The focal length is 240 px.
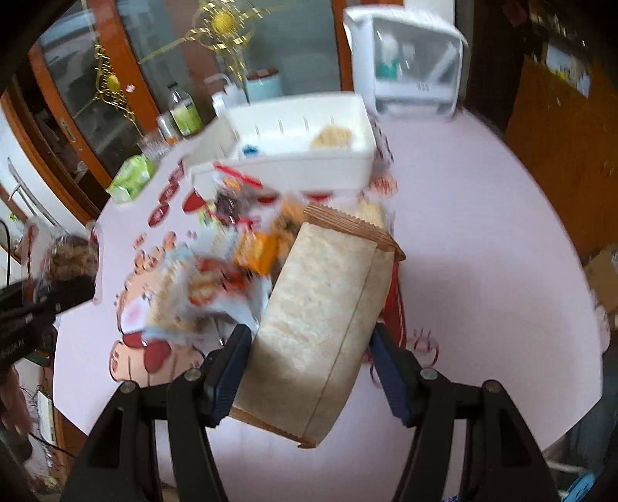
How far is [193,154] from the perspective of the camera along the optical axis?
1.143ft

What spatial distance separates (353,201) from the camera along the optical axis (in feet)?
1.129

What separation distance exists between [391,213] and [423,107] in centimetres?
36.1

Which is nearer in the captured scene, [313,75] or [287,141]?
[287,141]

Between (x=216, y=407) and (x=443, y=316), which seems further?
(x=443, y=316)

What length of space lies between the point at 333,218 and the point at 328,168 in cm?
21.6

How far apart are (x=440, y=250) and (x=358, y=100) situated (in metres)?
0.340

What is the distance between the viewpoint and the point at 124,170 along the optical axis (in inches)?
17.58

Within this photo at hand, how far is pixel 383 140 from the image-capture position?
16.68 inches

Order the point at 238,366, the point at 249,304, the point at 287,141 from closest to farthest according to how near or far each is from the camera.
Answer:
the point at 238,366, the point at 249,304, the point at 287,141

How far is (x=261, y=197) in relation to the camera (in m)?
0.374

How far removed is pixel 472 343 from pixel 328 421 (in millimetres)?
220

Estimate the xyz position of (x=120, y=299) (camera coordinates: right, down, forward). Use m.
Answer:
(-0.331, 0.059, 0.313)

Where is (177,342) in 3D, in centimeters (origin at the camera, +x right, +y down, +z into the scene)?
(-17.6, 10.2, 26.6)

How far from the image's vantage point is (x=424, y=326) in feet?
0.789

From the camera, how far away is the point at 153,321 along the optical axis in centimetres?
25.8

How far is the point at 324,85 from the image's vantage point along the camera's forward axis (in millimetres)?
555

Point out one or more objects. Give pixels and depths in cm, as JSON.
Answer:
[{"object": "tan packet", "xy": [321, 321], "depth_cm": 10.8}]
